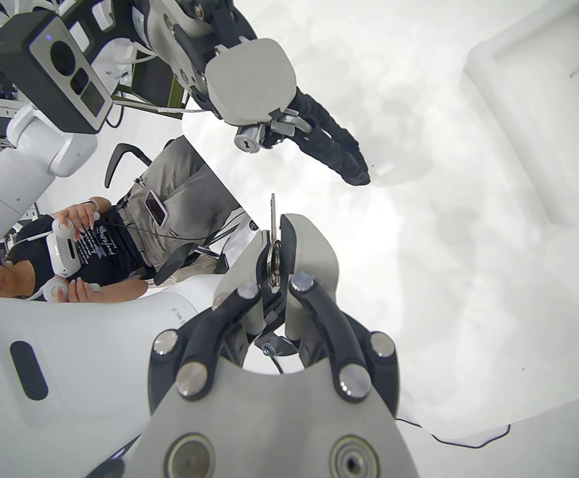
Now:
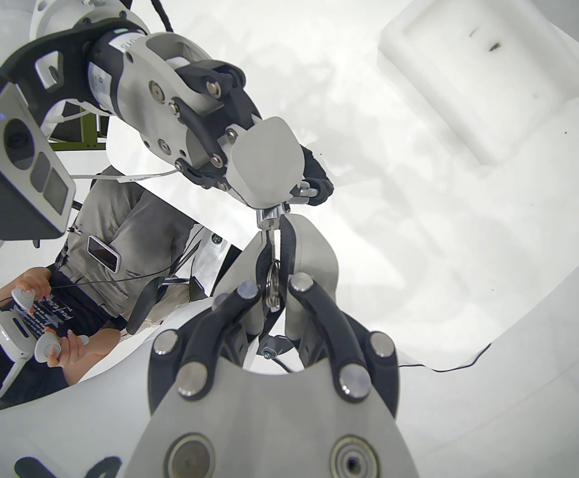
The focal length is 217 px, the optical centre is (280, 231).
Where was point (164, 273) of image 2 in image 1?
[199, 241]
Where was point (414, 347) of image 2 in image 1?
[413, 396]
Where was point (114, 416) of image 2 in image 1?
[109, 342]
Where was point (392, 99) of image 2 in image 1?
[466, 125]
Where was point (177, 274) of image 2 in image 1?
[211, 247]
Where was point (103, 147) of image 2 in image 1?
[180, 117]
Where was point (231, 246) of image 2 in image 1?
hidden
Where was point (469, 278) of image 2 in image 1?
[501, 346]
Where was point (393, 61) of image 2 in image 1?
[477, 85]
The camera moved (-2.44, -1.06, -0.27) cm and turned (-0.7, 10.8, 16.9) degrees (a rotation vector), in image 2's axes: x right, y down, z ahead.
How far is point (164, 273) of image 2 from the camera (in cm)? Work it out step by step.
Same point in image 1: (199, 241)
Lens distortion: small
Without the rotation = (199, 241) rotated by (0.7, -10.8, -16.9) degrees = (156, 271)
Parallax in x = 156 − 164 = -8 px, too small to triangulate
Depth ≈ 78.0 cm
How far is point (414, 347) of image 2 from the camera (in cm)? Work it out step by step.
Same point in image 1: (413, 396)
Lens distortion: too large to triangulate
Depth ≈ 44.7 cm
